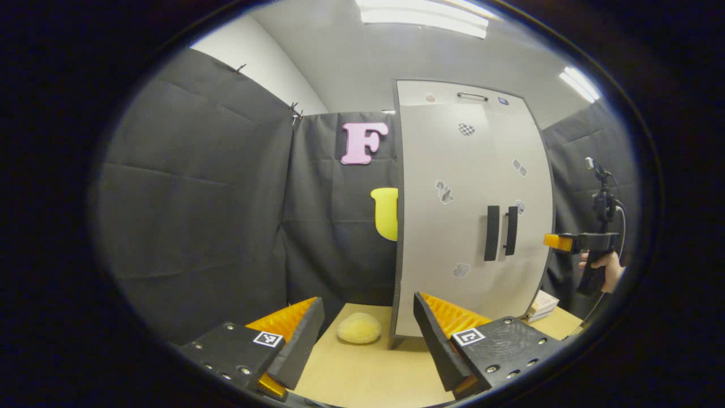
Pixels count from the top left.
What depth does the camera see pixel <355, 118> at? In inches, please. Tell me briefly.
Around 35.9 inches.
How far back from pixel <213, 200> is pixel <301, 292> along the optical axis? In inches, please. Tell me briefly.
Approximately 14.9 inches.
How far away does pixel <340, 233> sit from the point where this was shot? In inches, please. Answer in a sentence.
It's 34.7 inches away.
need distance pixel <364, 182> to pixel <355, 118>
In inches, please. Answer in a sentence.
It comes to 17.0 inches.
